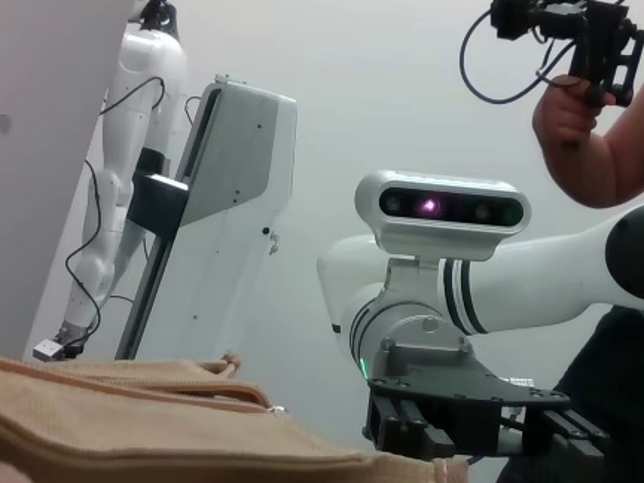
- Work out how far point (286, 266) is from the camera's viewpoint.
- about 309.9 cm
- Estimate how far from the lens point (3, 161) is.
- about 107.6 cm
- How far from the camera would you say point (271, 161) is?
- about 228.9 cm
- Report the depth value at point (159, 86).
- about 227.6 cm
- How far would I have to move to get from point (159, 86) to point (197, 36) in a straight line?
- about 103.1 cm
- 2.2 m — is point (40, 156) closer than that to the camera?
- yes
